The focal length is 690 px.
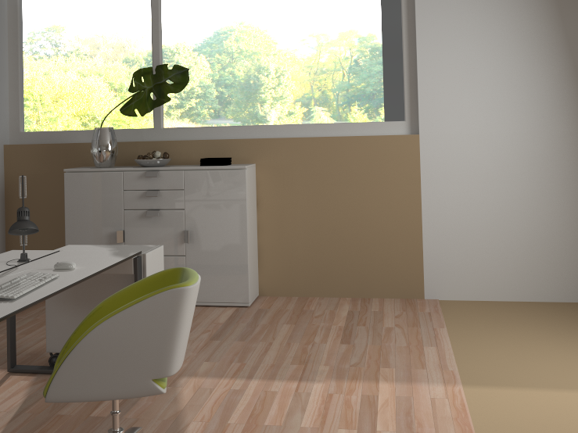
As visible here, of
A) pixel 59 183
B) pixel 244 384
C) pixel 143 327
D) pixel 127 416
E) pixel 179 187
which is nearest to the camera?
pixel 143 327

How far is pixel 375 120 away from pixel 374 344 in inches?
76.4

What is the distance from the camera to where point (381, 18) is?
5514mm

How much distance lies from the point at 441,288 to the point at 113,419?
3465 millimetres

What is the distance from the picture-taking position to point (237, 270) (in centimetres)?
545

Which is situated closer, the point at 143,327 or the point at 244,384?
the point at 143,327

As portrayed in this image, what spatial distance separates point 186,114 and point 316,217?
1.42 m

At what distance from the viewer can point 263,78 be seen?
5.72 meters

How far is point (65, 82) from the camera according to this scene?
19.6 ft

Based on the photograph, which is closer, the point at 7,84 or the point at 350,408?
the point at 350,408

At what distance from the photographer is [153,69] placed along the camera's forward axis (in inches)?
229

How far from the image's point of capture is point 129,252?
3.91 m

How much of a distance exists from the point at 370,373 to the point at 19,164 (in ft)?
12.2

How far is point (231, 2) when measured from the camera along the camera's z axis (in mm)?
5676

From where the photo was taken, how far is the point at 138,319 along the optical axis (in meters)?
2.49

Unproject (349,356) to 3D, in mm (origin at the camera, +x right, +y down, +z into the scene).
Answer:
(355, 821, 4270)

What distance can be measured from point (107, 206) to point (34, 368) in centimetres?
175

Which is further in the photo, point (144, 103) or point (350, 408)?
point (144, 103)

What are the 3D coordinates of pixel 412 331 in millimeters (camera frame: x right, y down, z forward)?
(817, 752, 4759)

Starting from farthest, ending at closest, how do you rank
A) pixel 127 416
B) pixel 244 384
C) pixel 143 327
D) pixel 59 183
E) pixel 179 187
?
pixel 59 183
pixel 179 187
pixel 244 384
pixel 127 416
pixel 143 327

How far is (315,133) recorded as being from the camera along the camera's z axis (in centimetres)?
569

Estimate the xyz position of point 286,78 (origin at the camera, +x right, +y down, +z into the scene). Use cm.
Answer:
(-2, -115, 569)

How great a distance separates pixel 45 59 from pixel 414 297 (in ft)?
12.4
